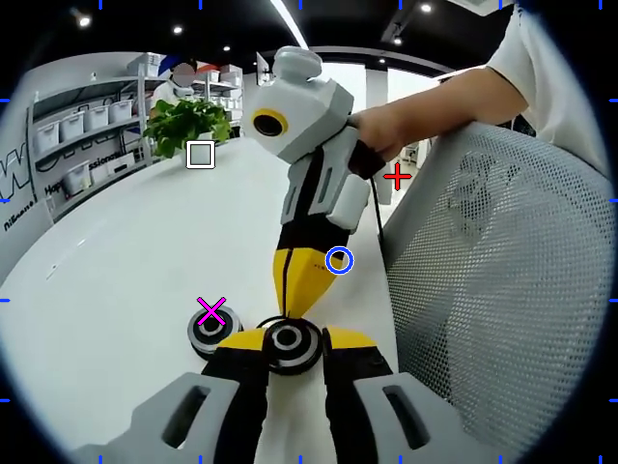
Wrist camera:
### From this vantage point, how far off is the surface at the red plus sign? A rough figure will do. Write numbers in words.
Three thousand four hundred forty-two millimetres

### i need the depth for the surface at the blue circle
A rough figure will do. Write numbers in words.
One hundred twenty-six millimetres

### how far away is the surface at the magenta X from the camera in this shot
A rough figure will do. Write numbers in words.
One hundred thirty-seven millimetres

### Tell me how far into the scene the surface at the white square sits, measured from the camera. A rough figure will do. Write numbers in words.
Six hundred sixty-five millimetres

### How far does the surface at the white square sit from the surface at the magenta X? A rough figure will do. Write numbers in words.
Seven hundred twenty-five millimetres

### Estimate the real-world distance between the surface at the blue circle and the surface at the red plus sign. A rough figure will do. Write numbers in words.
Three thousand nine hundred millimetres

